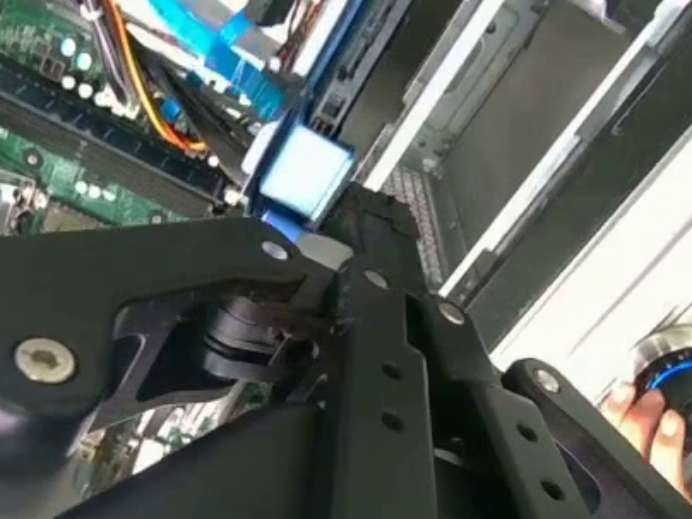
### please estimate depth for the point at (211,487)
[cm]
6.9

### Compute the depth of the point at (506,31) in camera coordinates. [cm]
34.7

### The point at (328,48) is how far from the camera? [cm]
21.3

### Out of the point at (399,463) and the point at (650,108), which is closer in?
point at (399,463)

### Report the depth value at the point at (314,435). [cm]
8.3

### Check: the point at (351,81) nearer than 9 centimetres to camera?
no

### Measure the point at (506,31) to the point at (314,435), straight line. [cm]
30.9

